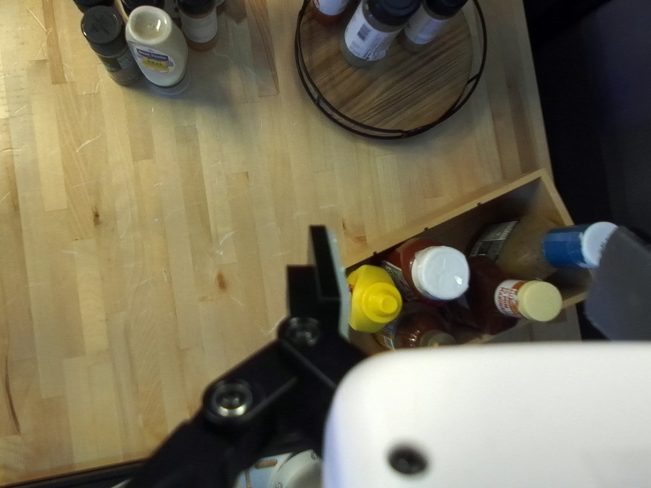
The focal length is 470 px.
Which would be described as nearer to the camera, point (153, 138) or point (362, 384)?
point (362, 384)

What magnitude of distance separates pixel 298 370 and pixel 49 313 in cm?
54.6

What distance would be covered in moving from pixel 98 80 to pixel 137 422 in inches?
16.79

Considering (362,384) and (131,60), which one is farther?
(131,60)

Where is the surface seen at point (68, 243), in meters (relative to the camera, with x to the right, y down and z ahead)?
(-0.314, -0.001, 0.551)

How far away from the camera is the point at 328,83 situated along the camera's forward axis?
59.7cm

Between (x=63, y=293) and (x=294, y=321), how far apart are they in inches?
20.88

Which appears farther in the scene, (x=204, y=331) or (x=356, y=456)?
(x=204, y=331)

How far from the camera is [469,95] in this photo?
0.60m

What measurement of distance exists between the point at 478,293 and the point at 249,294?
0.27 m

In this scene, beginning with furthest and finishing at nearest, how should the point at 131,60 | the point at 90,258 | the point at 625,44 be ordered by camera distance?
the point at 625,44 → the point at 90,258 → the point at 131,60

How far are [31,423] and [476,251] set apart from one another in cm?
57.3

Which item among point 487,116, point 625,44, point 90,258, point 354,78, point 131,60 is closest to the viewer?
point 131,60

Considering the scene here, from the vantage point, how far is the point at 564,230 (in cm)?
45.2

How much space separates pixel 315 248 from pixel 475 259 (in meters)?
0.42

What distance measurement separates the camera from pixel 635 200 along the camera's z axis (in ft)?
2.50

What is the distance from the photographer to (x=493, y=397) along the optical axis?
84mm

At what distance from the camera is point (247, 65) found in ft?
1.98

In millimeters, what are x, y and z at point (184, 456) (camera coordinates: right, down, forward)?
(-28, 42, 91)

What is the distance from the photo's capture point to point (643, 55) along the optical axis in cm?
72.0

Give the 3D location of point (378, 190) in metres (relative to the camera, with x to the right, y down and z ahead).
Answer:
(0.068, -0.071, 0.630)

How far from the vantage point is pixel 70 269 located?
55.0 cm

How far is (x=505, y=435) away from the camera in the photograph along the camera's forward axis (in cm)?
7.6
